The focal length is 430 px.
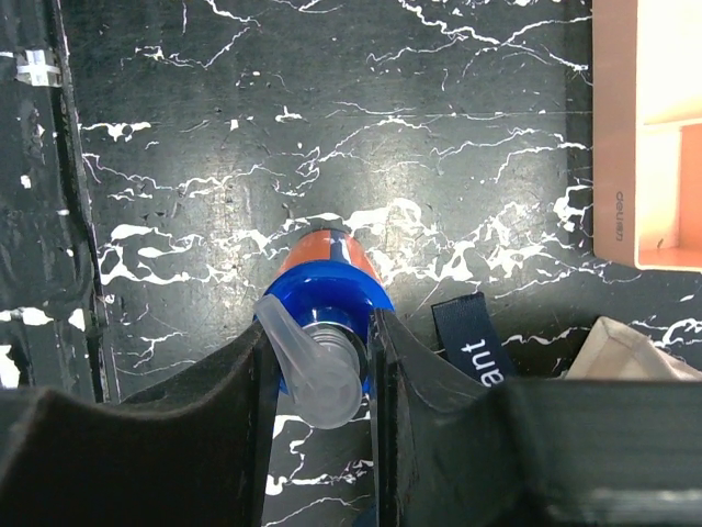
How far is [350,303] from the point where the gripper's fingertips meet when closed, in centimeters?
1.0

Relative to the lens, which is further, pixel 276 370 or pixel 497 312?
pixel 497 312

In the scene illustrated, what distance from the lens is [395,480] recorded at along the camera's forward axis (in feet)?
0.286

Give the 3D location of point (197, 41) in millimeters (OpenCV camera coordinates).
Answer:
(-94, -139, 262)

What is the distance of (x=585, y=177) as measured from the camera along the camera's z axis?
0.291 metres

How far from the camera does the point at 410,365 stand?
0.302ft

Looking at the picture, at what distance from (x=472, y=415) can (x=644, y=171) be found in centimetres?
31.8

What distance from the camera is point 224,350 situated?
0.101 m

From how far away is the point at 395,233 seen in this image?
29.0 centimetres

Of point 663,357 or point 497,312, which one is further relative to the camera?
point 497,312

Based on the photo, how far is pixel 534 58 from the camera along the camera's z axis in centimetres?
27.5

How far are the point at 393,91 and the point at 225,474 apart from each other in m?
0.255

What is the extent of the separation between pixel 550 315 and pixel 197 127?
0.889ft

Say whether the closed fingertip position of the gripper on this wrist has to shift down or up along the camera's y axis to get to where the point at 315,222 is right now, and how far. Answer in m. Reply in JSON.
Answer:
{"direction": "up", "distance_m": 0.047}

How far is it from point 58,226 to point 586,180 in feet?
1.158

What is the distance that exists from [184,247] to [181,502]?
0.807ft

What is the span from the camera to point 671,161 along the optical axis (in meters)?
0.288

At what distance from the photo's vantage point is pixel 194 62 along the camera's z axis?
0.867 feet

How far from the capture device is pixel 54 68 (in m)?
0.263

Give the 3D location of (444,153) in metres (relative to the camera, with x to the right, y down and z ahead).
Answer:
(0.061, -0.075, 0.282)

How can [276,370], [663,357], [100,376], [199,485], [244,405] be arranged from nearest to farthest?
1. [199,485]
2. [244,405]
3. [276,370]
4. [663,357]
5. [100,376]

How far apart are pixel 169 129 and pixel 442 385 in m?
0.257

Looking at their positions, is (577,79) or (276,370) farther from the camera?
(577,79)

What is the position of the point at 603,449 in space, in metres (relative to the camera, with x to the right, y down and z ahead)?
(0.018, 0.013, 0.031)

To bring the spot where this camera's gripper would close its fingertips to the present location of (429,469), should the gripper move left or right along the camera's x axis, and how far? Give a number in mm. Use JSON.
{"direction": "right", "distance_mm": 19}

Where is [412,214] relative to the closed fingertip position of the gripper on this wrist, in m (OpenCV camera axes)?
(0.049, -0.052, 0.139)

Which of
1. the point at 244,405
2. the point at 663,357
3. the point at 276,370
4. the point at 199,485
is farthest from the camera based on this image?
the point at 663,357
